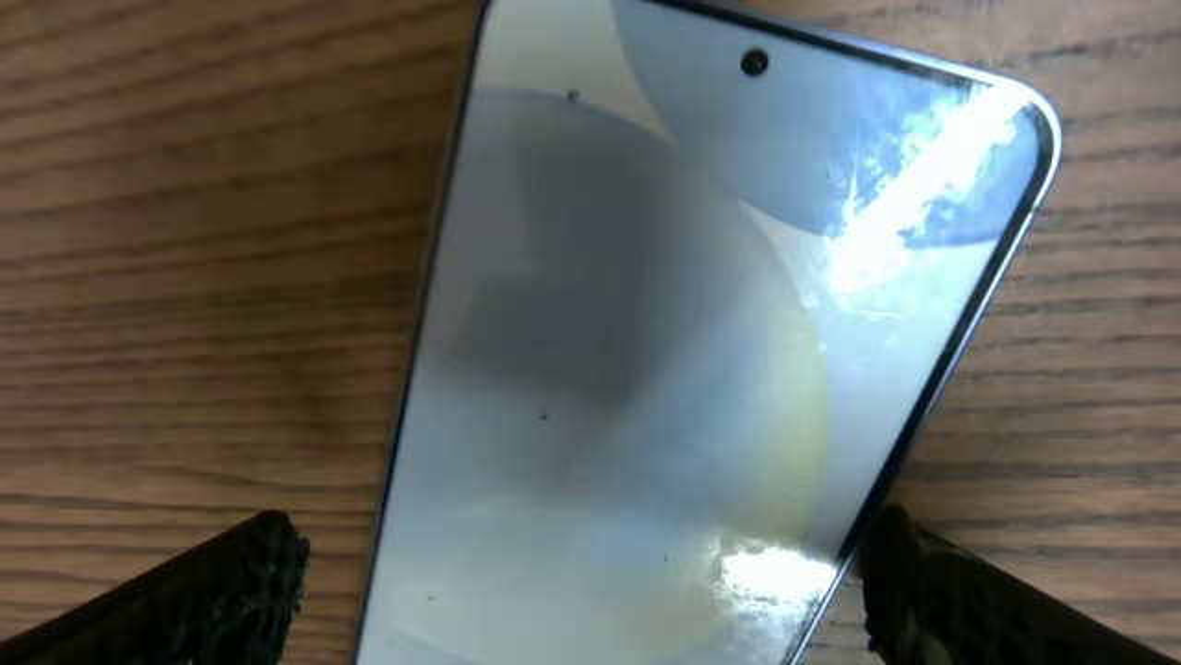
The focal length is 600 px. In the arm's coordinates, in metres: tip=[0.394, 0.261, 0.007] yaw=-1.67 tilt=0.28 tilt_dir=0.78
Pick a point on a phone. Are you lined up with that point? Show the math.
Phone: pixel (744, 185)
Going straight down, the gripper lands at: (595, 523)
Offset right in the picture ≈ 0.020 m
Offset up in the picture ≈ 0.055 m
Picture right, in the arm's axes = (cos(yaw), sin(yaw)) = (cos(-1.67), sin(-1.67)) = (-0.099, -0.995)
Picture up, in the arm's axes = (-sin(yaw), cos(yaw)) = (0.995, -0.099)
Move = offset right × picture right + offset up × picture up = 0.020 × (-0.099, -0.995) + 0.055 × (0.995, -0.099) = (0.053, -0.025) m
Goal = tip + move = (0.394, 0.261) + (0.053, -0.025) = (0.447, 0.236) m
Distance to move = √(0.053² + (-0.025)²) = 0.059 m
Lined up (within 0.02 m)? 0.059 ≥ 0.02, so no
